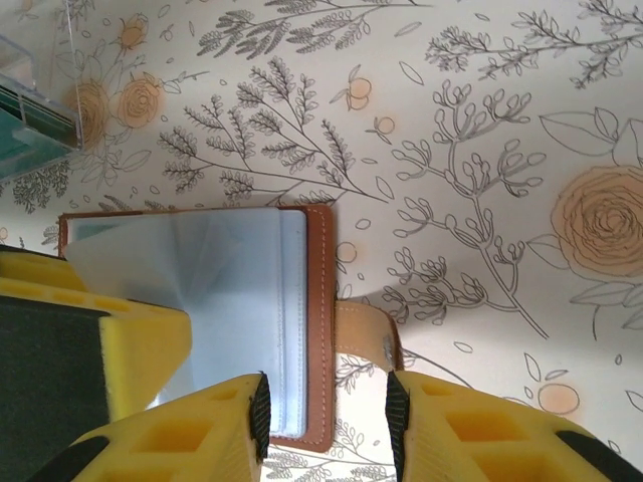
[request] Is point <144, 99> nearer to the camera than point <464, 262>, or the other way round?
(A) point <464, 262>
(B) point <144, 99>
[reply] (A)
[request] Is point <123, 158> nearer to the camera than point <155, 343>, or the other way round?
(A) point <155, 343>
(B) point <123, 158>
[reply] (A)
[request] Is point <222, 387> nearer to the camera than point <474, 197>, or the other way round?
(A) point <474, 197>
(B) point <222, 387>
[reply] (B)
[request] For the log: distance between point <222, 387> and point <20, 415>?
(A) 2 in
(B) 1 in
[reply] (A)
[request] Give the depth of point <20, 415> relative to the camera.
(A) 6 in
(B) 4 in
[reply] (B)
